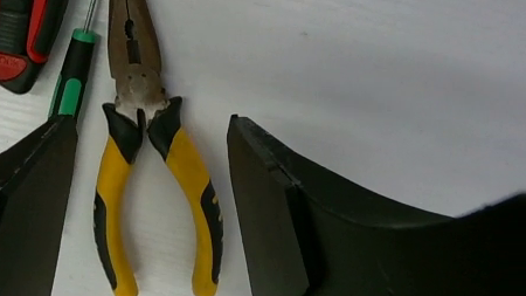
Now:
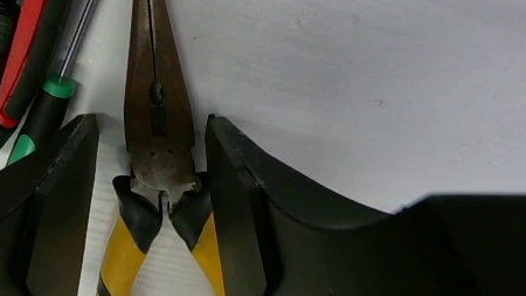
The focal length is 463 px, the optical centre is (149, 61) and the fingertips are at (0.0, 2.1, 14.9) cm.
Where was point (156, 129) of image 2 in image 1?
[131, 57]
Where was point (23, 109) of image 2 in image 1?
[48, 46]
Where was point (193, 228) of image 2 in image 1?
[164, 139]
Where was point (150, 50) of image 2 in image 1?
out of view
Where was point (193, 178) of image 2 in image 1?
[162, 97]
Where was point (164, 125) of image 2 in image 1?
[137, 54]
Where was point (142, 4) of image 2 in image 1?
out of view
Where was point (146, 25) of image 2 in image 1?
out of view
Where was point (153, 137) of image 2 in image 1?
[130, 64]
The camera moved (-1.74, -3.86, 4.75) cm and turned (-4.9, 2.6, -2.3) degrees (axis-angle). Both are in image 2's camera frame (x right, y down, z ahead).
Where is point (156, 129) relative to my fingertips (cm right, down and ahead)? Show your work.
Match in image 1: (131, 57)
Lens distortion: small
With the camera's turn undone = (131, 57) rotated by (4.9, -2.6, 2.3) degrees = (111, 16)
Shift in y = 16 - 129 = -113 px
Pixels from centre = 16 - 61 = -45 px
Depth = (focal length · move down - pixels from centre · move ahead) / shift = (463 · (-3.86) - (-45) · 4.75) / (-113) = (-1787.18 - (-213.75)) / (-113) = -1573.43 / (-113) = 13.9 cm
Right of the camera = (x - centre x) · depth / focal length = (156 - 149) · 13.9 / 463 = 0.2 cm
Down from the camera = (y - centre y) · depth / focal length = (129 - 61) · 13.9 / 463 = 2.0 cm
Offset = (right, down, depth) - fingertips = (0.2, 2.0, 13.9) - (0.0, 2.1, 14.9) = (0.2, -0.1, -1.0) cm
Between the fingers? yes
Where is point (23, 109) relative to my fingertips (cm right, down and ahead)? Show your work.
Match in image 1: (48, 46)
Lens distortion: small
With the camera's turn undone = (48, 46) rotated by (4.9, -2.6, 2.3) degrees = (26, 1)
Shift in y = 1 - 109 = -108 px
Pixels from centre = 1 - 61 = -60 px
Depth = (focal length · move down - pixels from centre · move ahead) / shift = (463 · (-3.86) - (-60) · 4.75) / (-108) = (-1787.18 - (-285)) / (-108) = -1502.18 / (-108) = 13.9 cm
Right of the camera = (x - centre x) · depth / focal length = (23 - 149) · 13.9 / 463 = -3.8 cm
Down from the camera = (y - centre y) · depth / focal length = (109 - 61) · 13.9 / 463 = 1.4 cm
Offset = (right, down, depth) - fingertips = (-3.8, 1.4, 13.9) - (0.0, 2.1, 14.9) = (-3.8, -0.7, -1.0) cm
Between the fingers? maybe
